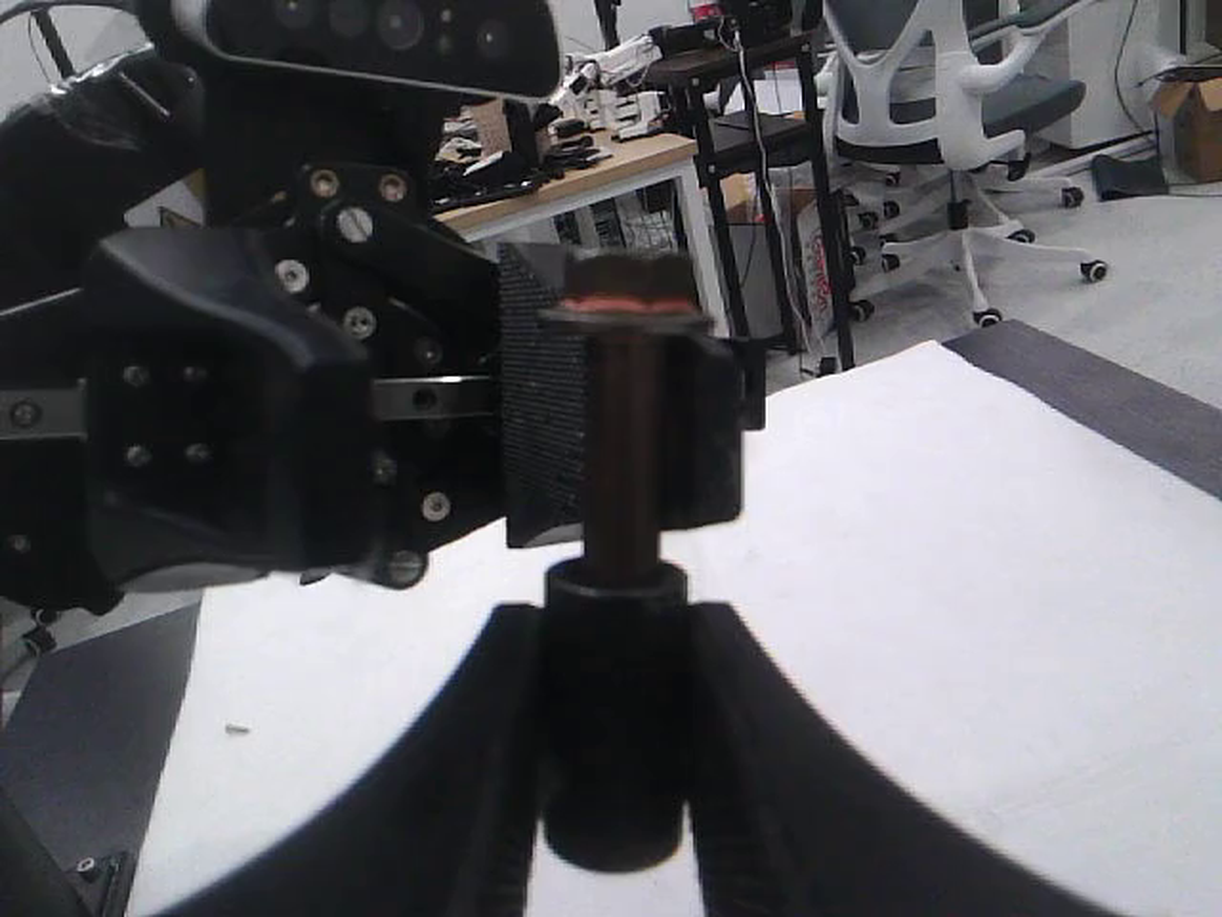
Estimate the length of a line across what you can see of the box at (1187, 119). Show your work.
Actual span: about 28.4 cm
Edge pixels: (1187, 83), (1187, 174)
Apparent span = 174 - 83 = 91 px
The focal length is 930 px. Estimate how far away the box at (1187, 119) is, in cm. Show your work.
Distance from the camera = focal length * actual span / apparent span = 930 * 28.4 / 91 = 290.2 cm
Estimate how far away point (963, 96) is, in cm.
219.9
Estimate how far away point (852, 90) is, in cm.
241.5
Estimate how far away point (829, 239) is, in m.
2.171
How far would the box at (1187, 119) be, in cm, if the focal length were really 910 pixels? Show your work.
Distance from the camera = focal length * actual span / apparent span = 910 * 28.4 / 91 = 284.0 cm
